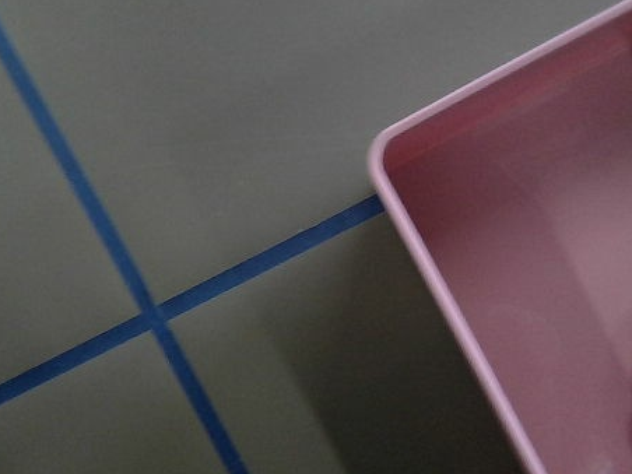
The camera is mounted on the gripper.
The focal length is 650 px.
> Judge whether pixel (224, 65) lies more than 5.7 inches away from the camera. Return a boolean.
true
> Using depth, how far is pixel (575, 224) from pixel (453, 466) in inches?
5.6 inches
> Depth reading at pixel (575, 224) in inches?
13.2 inches
> depth from camera for pixel (320, 442)
I need it in inches.
13.5 inches
